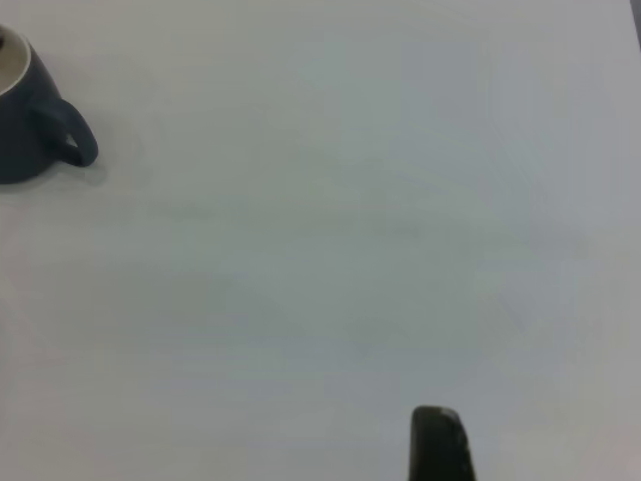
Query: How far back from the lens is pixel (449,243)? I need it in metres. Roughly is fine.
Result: Looks like 0.54 metres.
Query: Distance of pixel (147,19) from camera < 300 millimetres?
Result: no
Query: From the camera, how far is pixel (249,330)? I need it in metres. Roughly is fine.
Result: 0.50 metres.
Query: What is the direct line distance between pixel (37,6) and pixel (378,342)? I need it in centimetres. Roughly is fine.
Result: About 43 centimetres.
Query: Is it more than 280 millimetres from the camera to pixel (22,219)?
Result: yes
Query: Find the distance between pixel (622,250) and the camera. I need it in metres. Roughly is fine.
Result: Around 0.54 metres.
